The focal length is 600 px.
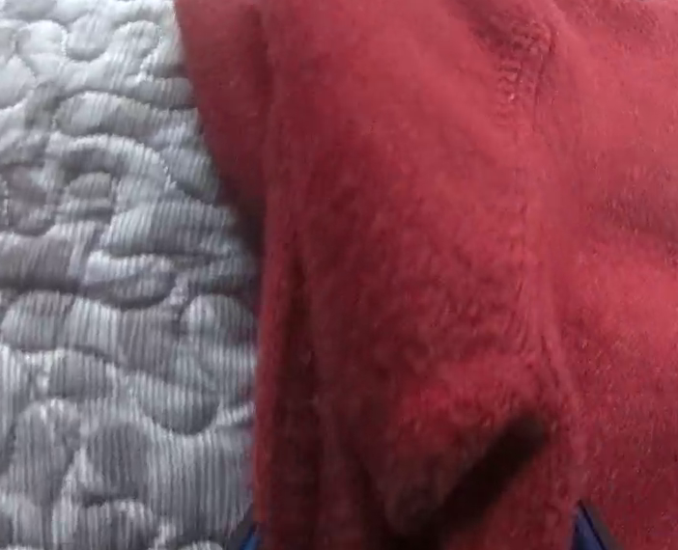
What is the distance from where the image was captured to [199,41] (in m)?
0.16

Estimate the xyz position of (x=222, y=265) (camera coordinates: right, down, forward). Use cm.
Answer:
(-3.1, -0.3, 15.5)

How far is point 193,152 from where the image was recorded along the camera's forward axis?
164mm

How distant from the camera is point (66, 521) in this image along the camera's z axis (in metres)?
0.12

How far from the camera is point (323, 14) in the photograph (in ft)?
0.42

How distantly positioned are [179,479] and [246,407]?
2.5 cm

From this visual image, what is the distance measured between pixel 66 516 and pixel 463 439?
0.305 feet

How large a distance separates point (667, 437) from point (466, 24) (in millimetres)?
129

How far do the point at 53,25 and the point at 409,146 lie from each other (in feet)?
0.44

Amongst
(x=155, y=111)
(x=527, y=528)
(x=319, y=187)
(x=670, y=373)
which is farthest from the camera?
(x=155, y=111)

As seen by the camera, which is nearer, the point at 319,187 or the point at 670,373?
the point at 319,187

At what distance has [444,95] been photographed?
0.13 m

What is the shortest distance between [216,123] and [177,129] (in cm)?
1.5

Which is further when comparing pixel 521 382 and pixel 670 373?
pixel 670 373

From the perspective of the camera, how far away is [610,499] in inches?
5.06

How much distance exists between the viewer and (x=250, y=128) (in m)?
0.15

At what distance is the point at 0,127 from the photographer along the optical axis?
148 mm

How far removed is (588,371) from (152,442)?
10.8 centimetres

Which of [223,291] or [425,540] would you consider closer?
[425,540]

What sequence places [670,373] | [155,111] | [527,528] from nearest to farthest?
[527,528] → [670,373] → [155,111]

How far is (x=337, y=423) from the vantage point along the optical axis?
10.4 cm

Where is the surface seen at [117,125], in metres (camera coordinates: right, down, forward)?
(-0.065, -0.044, 0.160)

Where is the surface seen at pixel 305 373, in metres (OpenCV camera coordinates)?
(-0.006, 0.019, 0.111)
